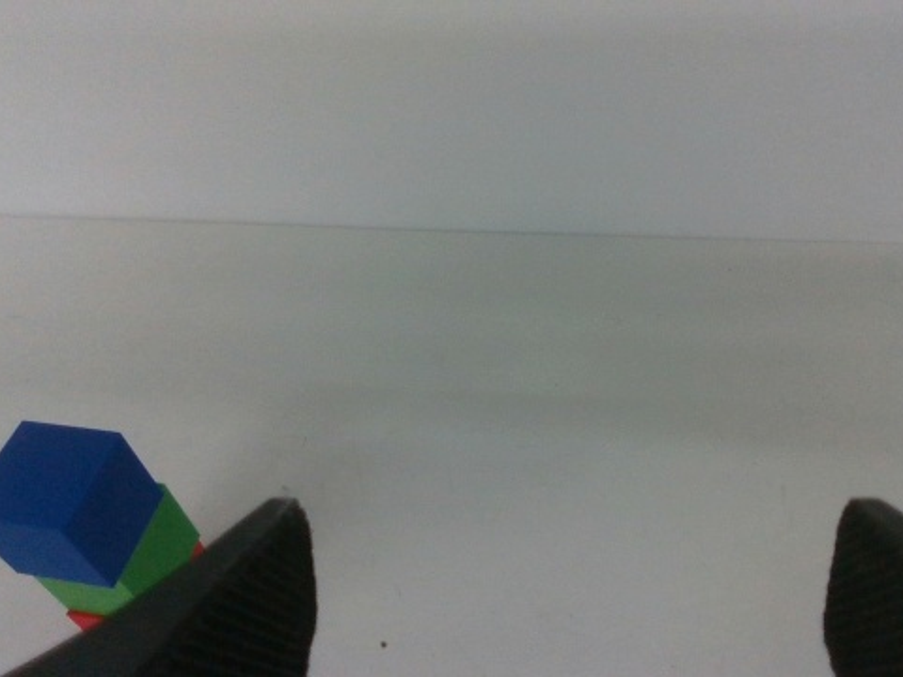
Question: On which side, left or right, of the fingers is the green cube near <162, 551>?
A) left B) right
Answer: A) left

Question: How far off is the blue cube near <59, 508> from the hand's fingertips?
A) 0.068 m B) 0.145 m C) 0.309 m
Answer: C) 0.309 m

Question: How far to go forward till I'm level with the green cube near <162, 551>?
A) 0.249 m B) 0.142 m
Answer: A) 0.249 m

